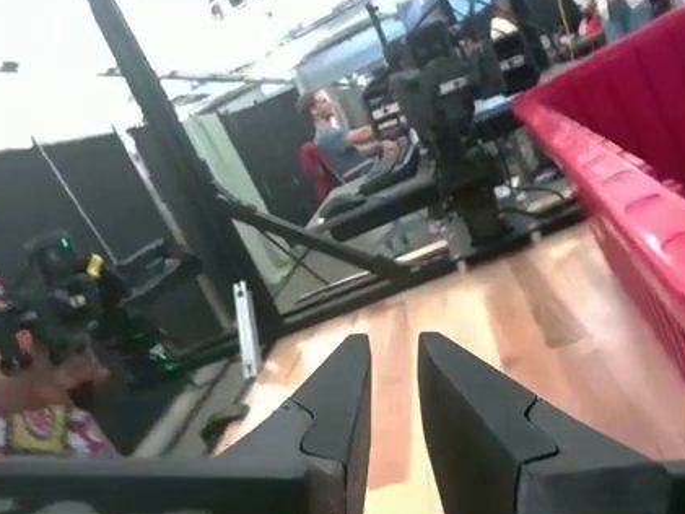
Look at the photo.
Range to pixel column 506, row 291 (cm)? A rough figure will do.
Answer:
62 centimetres
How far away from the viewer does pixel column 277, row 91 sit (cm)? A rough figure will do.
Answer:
474 centimetres
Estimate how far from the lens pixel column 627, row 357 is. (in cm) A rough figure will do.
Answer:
41 centimetres
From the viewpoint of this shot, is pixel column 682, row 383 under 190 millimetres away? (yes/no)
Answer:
No
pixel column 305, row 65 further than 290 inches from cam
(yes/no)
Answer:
No
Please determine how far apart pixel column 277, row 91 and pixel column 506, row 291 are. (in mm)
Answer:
4454 millimetres
